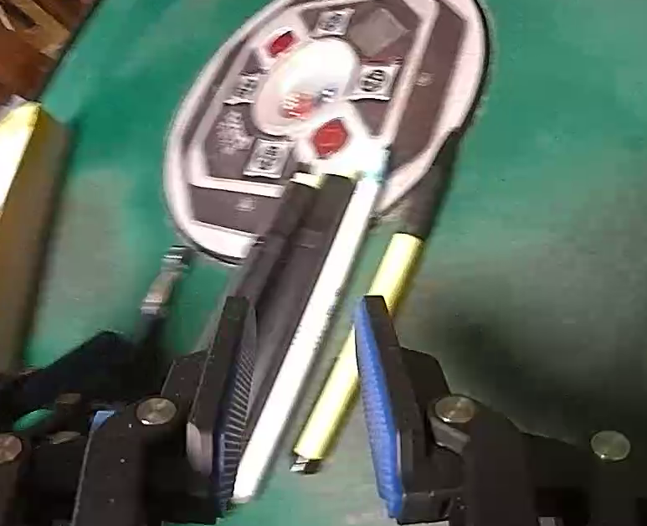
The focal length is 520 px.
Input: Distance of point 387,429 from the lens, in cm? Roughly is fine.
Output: Its depth is about 8 cm.
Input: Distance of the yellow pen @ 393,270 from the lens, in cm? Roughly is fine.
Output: Its depth is about 18 cm.
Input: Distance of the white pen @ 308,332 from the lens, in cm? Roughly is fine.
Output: Its depth is about 19 cm.
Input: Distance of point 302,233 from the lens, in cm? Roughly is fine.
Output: Its depth is about 20 cm.
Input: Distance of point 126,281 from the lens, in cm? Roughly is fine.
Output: Its depth is about 27 cm.
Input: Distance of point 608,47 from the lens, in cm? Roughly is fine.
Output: Its depth is about 17 cm.
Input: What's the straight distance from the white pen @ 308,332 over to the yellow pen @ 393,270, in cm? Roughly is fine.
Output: Looks like 4 cm.
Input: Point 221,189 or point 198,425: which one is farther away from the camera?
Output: Point 221,189 sits farther back.
